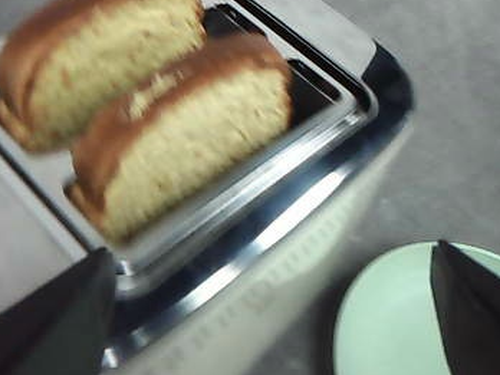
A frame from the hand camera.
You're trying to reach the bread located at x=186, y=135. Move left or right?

Left, I think.

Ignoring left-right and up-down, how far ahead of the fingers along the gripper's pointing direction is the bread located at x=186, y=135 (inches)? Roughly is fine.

5 in more.

